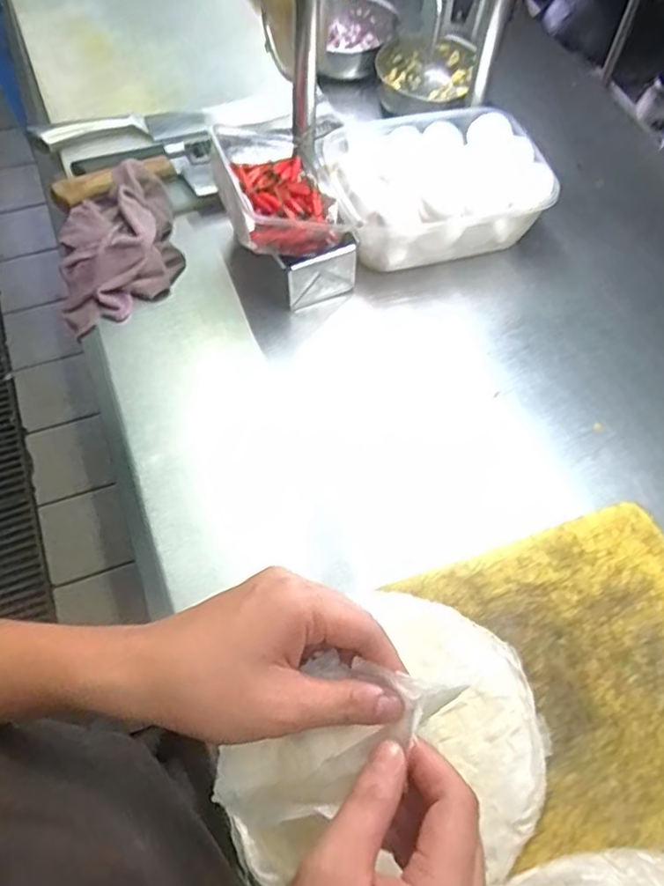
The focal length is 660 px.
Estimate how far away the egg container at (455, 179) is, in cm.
74.4
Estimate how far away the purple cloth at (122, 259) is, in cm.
71.3
